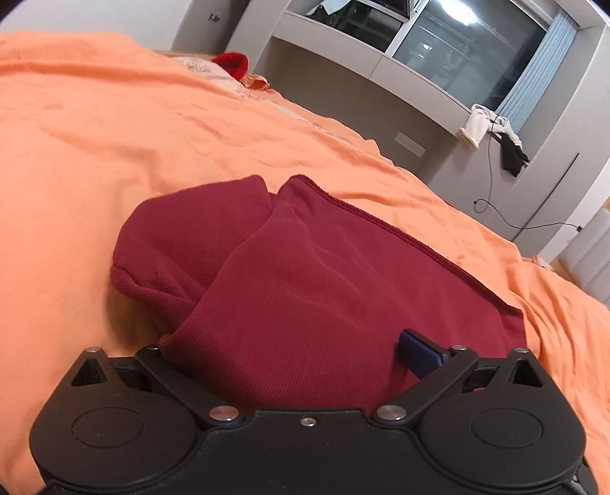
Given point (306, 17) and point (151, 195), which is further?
point (306, 17)

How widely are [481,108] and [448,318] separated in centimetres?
185.6

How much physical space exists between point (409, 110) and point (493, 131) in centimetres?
75.6

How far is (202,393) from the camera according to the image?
0.068m

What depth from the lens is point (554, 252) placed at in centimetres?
146.1

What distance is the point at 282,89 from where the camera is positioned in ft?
6.728

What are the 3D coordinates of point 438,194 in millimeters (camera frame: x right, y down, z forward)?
(813, -434, 1663)

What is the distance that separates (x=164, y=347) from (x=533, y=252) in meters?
2.257

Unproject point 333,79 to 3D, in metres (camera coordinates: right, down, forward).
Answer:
(0.177, -1.449, 1.922)

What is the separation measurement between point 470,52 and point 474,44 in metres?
0.106

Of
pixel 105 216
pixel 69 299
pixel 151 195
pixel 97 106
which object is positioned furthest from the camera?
pixel 97 106

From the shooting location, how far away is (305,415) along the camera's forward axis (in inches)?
2.37

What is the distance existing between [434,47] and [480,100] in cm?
62.5

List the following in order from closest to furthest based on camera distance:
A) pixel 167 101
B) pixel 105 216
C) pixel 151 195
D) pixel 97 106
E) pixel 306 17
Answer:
1. pixel 105 216
2. pixel 151 195
3. pixel 97 106
4. pixel 167 101
5. pixel 306 17

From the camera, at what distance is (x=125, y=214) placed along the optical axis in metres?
0.151

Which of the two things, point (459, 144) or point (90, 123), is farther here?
point (459, 144)

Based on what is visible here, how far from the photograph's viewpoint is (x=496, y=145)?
1.382 metres

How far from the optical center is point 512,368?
0.071 meters

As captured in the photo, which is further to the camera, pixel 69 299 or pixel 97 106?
pixel 97 106

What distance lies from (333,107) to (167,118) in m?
2.075

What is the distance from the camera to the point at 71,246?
0.109m

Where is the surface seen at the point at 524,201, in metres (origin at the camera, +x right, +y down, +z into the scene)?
(1.427, -0.410, 1.489)

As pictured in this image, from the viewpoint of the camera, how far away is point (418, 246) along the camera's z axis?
0.307 metres
